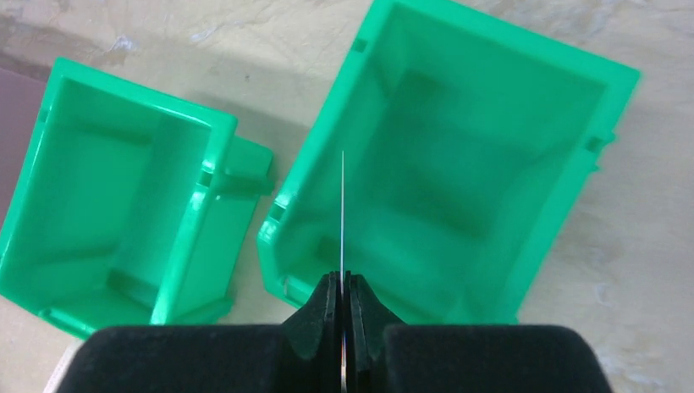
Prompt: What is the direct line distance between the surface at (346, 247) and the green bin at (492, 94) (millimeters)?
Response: 133 mm

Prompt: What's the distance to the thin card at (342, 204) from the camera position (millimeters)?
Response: 245 mm

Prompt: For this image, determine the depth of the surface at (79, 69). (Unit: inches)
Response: 8.0 in

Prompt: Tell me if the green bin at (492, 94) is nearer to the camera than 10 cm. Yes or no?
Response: no

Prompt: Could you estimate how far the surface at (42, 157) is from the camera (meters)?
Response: 0.206 m

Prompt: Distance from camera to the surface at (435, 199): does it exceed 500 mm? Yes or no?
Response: no

